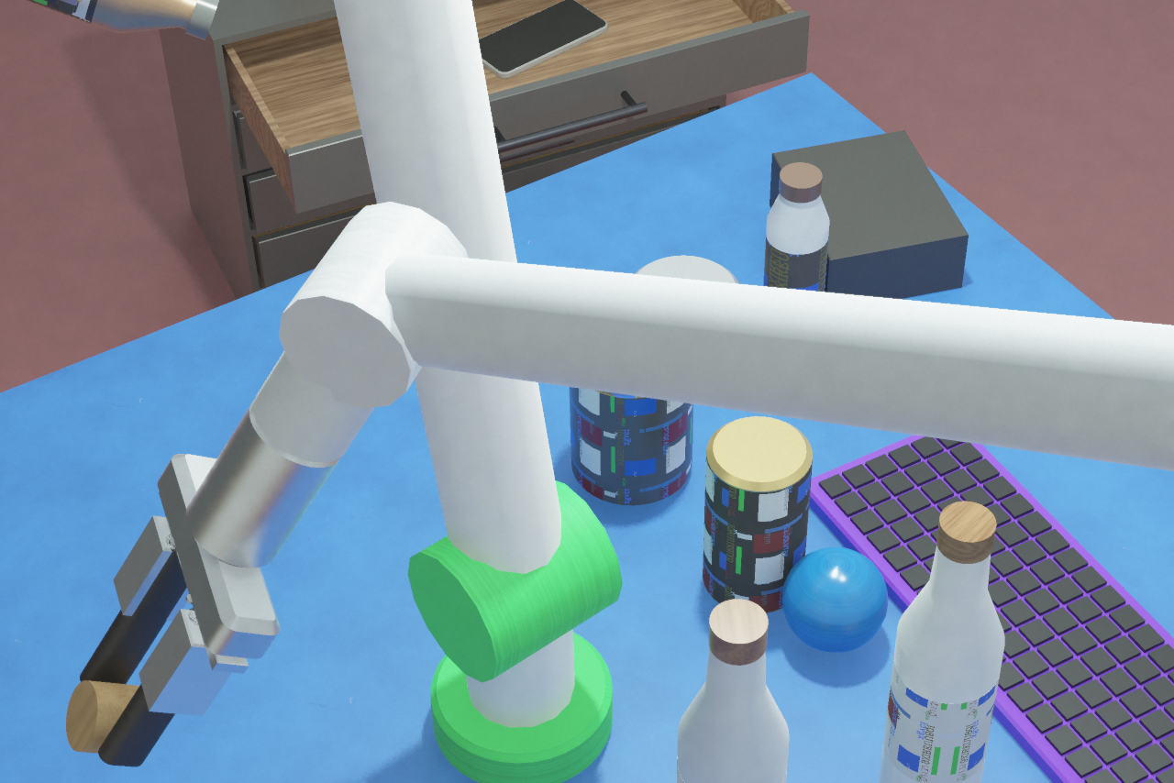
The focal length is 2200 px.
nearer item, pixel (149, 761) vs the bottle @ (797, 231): pixel (149, 761)
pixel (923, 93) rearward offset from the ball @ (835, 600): 5 feet
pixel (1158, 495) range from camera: 5 feet
